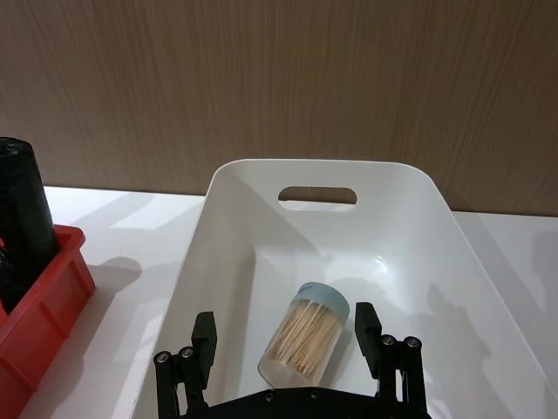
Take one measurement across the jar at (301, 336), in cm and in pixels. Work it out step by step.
Actual size ~ 4.6 cm
Edges: (279, 325), (332, 352)
Size in the image = sqrt((332 - 279)**2 + (352 - 325)**2) = 59 px
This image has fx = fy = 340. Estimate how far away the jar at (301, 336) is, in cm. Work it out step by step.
Distance from the camera = focal length * actual size / size in the image = 340 * 4.6 / 59 = 26.5 cm
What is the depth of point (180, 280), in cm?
21.7
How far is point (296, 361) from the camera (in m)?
0.245
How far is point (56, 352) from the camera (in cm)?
29.6
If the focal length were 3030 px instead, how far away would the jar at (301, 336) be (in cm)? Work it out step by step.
Distance from the camera = focal length * actual size / size in the image = 3030 * 4.6 / 59 = 236.2 cm
